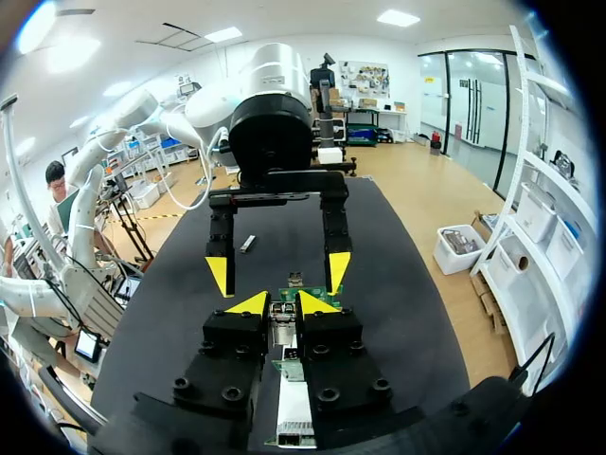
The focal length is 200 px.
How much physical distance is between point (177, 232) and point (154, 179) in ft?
10.278

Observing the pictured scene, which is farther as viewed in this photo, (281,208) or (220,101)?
(281,208)

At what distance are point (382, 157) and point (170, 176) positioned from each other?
360.7 cm

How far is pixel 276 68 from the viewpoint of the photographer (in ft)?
0.677

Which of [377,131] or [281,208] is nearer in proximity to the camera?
[281,208]

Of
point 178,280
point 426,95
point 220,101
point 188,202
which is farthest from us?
point 426,95

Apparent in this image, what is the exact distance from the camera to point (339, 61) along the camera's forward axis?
2.978 meters

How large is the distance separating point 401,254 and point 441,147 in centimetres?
434.0

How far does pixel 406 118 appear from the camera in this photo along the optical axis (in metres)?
3.533

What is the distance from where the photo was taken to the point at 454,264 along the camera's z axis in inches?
39.82

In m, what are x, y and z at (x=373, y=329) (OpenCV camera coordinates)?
(0.132, 0.173, 0.270)

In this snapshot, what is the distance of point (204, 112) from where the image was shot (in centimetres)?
26.0

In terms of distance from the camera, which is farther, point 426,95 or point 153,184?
point 426,95

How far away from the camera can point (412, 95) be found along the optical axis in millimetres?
3190

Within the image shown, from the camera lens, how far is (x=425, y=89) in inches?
117.96

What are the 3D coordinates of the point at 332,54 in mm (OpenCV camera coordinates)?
(825, -3341, 2895)

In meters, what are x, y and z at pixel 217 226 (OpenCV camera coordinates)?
(-0.071, 0.004, 0.184)

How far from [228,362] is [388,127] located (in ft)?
15.581

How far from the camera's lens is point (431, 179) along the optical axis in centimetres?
220.9

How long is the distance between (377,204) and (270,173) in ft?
1.497

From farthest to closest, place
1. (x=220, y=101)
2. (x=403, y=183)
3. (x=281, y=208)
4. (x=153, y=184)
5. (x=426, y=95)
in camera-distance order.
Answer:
(x=426, y=95)
(x=153, y=184)
(x=403, y=183)
(x=281, y=208)
(x=220, y=101)

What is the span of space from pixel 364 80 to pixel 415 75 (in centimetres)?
132.4

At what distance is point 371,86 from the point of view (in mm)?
3240
